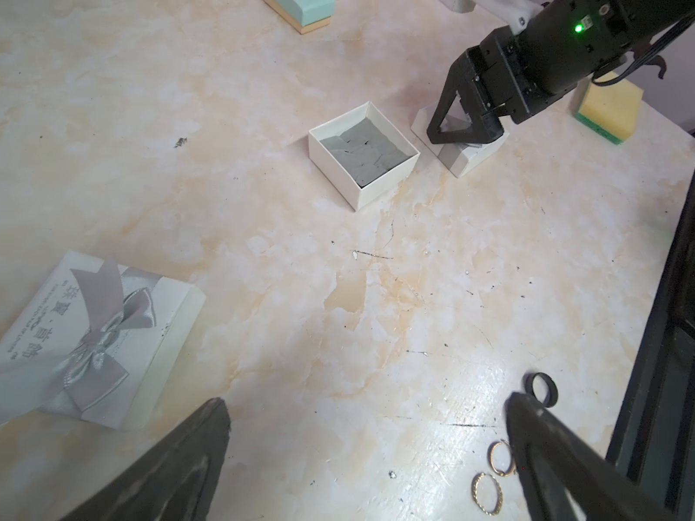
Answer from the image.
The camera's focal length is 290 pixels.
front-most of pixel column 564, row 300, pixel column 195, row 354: pixel column 195, row 354
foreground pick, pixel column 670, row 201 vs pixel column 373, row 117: pixel column 373, row 117
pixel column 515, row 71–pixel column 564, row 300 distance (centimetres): 19.0
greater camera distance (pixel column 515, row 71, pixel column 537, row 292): pixel column 537, row 292
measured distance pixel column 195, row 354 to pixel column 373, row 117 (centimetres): 24.8
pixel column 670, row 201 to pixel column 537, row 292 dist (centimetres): 25.8
